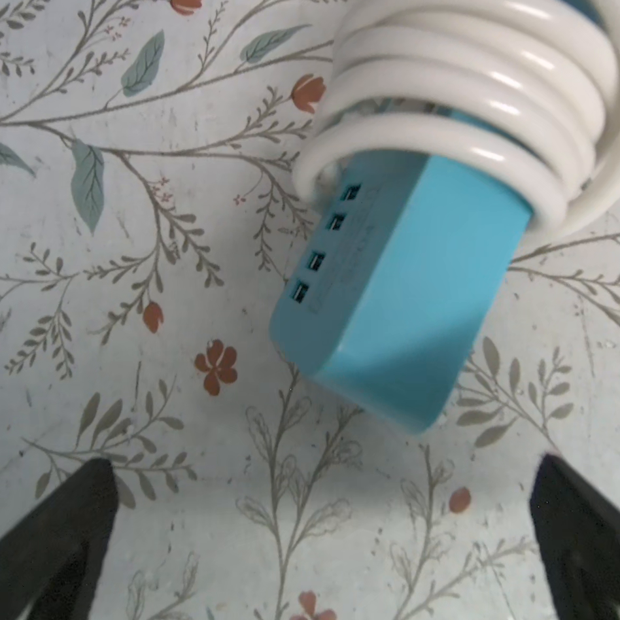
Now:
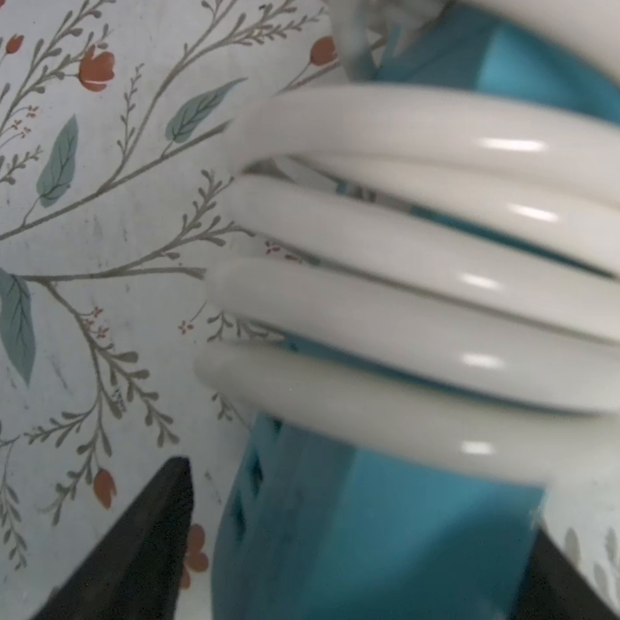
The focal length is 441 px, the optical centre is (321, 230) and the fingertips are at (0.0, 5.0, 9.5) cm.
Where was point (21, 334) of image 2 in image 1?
[91, 192]
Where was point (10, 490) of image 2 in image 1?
[64, 315]
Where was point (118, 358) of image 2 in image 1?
[178, 218]
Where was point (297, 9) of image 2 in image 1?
out of view
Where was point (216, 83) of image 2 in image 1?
[287, 25]
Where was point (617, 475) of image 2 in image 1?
[550, 323]
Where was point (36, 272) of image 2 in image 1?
[112, 145]
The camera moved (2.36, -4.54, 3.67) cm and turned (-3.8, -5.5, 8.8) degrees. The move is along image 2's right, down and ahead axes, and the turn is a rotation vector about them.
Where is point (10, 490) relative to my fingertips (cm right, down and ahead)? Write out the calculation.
In image 1: (64, 315)
Lens distortion: small
With the camera's turn undone = (64, 315) rotated by (3.8, 5.5, -8.8) degrees = (133, 315)
Disparity in y = 315 - 490 = -175 px
Pixels from centre = 315 - 230 = 85 px
Depth = (focal length * move down - pixels from centre * move ahead) / disparity = (441 * (-4.54) - 85 * 3.67) / (-175) = (-2002.14 - 311.95) / (-175) = -2314.09 / (-175) = 13.2 cm
Right of the camera ~ -9.4 cm
Down from the camera ~ 7.3 cm
Offset = (right, down, depth) - fingertips = (-9.4, 7.3, 13.2) - (0.0, 5.0, 9.5) = (-9.4, 2.3, 3.7) cm
Would the fingertips close on that exact spot? no
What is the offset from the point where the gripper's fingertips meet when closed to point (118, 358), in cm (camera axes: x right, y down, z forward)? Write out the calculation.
In image 1: (178, 218)
Lens distortion: small
With the camera's turn undone = (178, 218) rotated by (3.8, 5.5, -8.8) degrees = (221, 208)
Disparity in y = 208 - 358 = -150 px
Pixels from centre = 208 - 230 = -22 px
Depth = (focal length * move down - pixels from centre * move ahead) / disparity = (441 * (-4.54) - (-22) * 3.67) / (-150) = (-2002.14 - (-80.74)) / (-150) = -1921.4 / (-150) = 12.8 cm
Right of the camera ~ -5.9 cm
Down from the camera ~ 3.5 cm
Offset = (right, down, depth) - fingertips = (-5.9, 3.5, 12.8) - (0.0, 5.0, 9.5) = (-5.9, -1.5, 3.3) cm
Would the fingertips close on that exact spot? no
